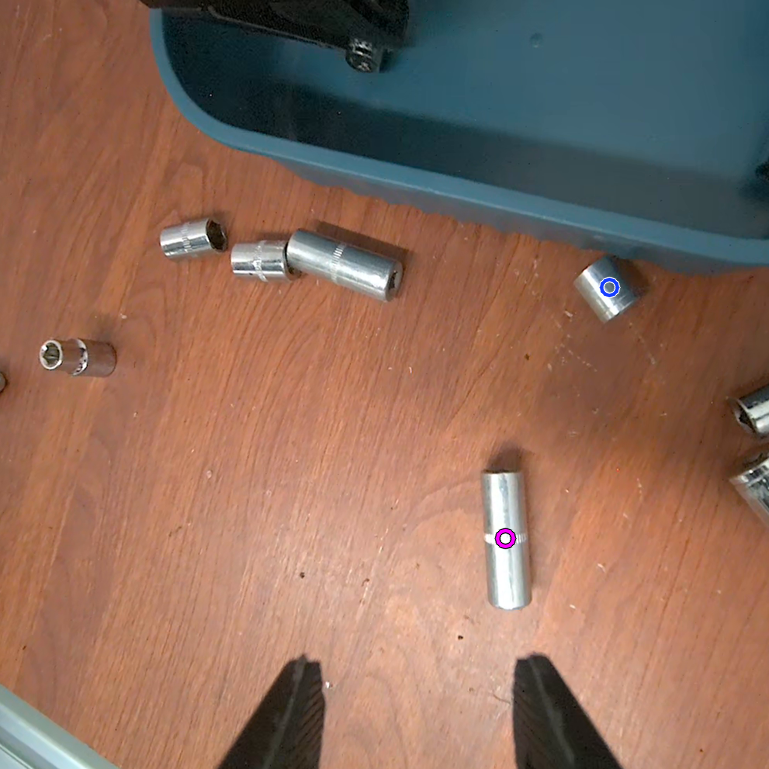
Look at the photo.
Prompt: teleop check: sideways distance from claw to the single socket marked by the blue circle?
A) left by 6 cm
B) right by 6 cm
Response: B

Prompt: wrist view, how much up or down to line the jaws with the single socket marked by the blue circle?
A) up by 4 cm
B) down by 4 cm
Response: A

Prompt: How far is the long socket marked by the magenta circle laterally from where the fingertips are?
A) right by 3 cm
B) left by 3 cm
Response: A

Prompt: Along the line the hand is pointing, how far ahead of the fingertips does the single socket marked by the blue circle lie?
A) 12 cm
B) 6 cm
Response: A

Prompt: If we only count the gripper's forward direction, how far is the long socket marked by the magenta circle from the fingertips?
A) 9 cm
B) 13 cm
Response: A

